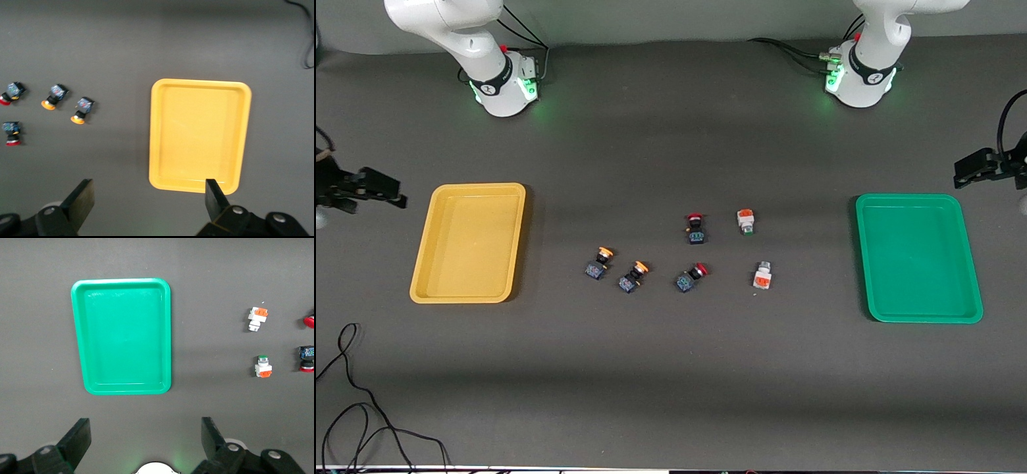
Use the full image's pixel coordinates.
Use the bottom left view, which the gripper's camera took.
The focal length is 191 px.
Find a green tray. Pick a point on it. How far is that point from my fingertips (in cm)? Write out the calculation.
Where the fingertips would meet: pixel (146, 430), depth: about 16.4 cm
Green tray: pixel (121, 336), depth: about 56.2 cm
Forward = object depth - fingertip depth = 56.2 - 16.4 = 39.8 cm
Right of the fingertips: about -9.8 cm
Down from the fingertips: about -12.4 cm
Distance = sqrt(forward^2 + right^2 + down^2) = sqrt(39.8^2 + (-9.8)^2 + (-12.4)^2) = 42.8 cm
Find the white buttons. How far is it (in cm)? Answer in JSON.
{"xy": [258, 318], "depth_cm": 52.0}
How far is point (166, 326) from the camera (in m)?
0.52
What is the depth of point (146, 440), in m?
0.67
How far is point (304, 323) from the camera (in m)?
0.55
